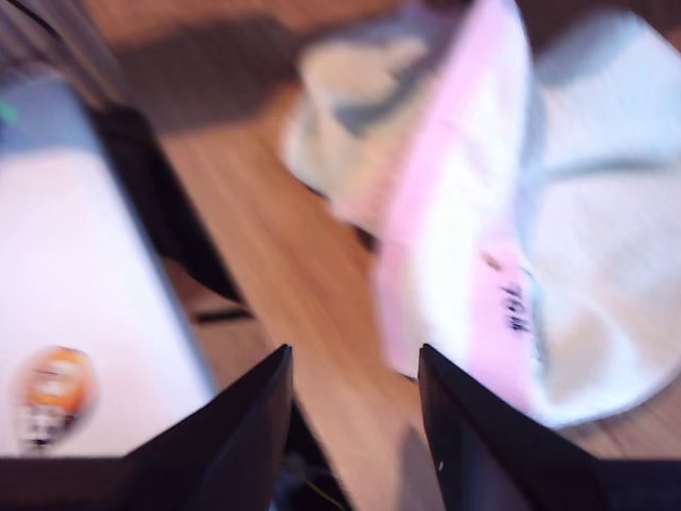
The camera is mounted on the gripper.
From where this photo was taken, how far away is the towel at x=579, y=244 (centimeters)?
21.2
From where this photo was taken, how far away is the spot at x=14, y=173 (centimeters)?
32.1
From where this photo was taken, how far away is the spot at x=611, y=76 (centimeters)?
22.0
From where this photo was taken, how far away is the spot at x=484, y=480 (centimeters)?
8.5
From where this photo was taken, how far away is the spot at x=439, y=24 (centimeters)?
30.2
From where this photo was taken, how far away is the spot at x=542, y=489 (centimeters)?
6.6
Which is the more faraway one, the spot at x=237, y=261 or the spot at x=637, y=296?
spot at x=237, y=261
